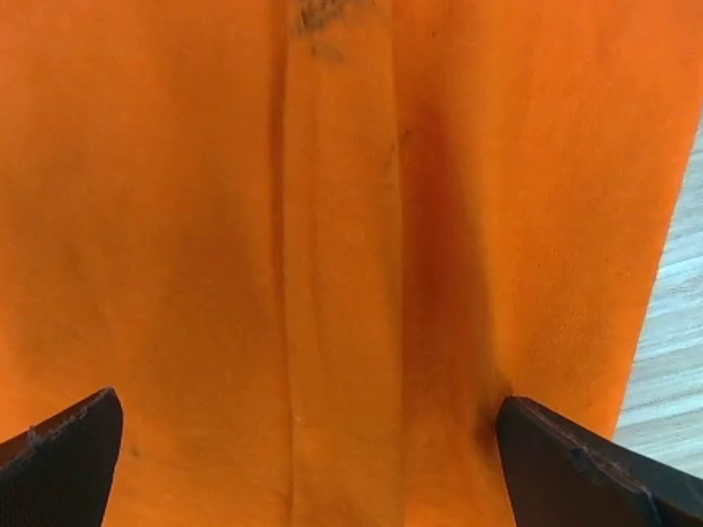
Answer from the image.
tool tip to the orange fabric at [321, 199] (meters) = 0.05
